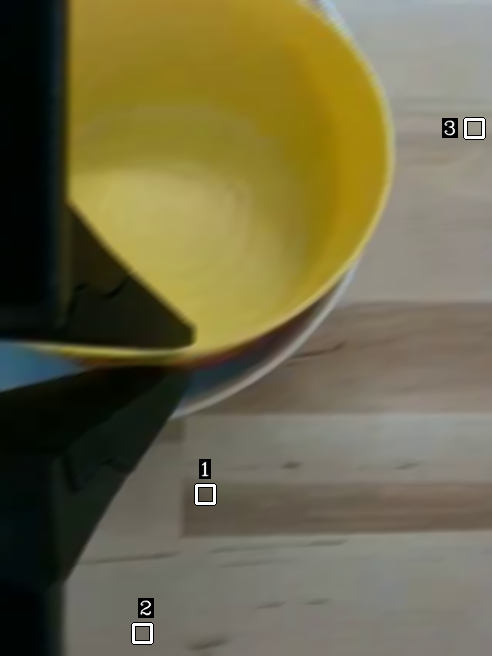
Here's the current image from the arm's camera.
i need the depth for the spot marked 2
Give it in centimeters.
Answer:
Seen from the camera, the spot marked 2 lies at a depth of 18.0 centimeters.
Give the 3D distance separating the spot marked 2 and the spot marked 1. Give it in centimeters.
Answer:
The Euclidean distance from the spot marked 2 to the spot marked 1 measures 5.3 centimeters.
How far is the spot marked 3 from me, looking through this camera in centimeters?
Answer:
The spot marked 3 has a depth from the camera of 21.3 centimeters.
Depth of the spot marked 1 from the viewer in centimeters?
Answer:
Along the camera's viewing axis, the spot marked 1 is 18.7 centimeters out.
